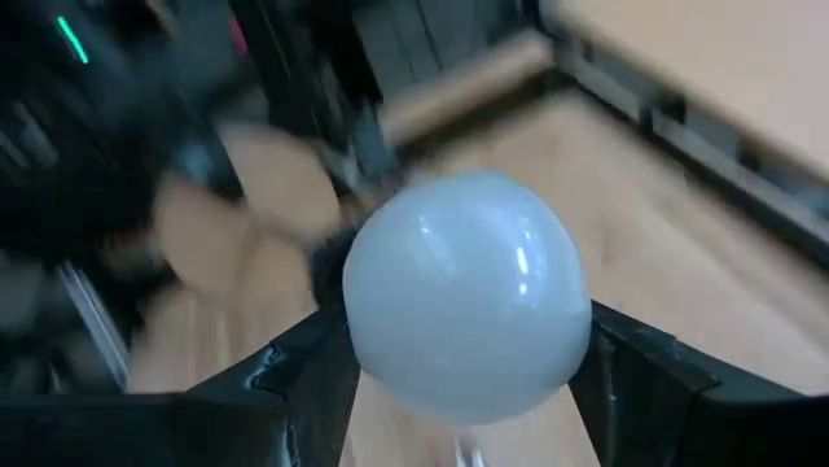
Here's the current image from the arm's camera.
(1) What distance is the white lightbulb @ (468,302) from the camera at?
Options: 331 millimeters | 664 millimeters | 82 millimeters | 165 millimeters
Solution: 82 millimeters
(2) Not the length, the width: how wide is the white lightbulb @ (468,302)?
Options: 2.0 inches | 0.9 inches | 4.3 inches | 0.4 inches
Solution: 2.0 inches
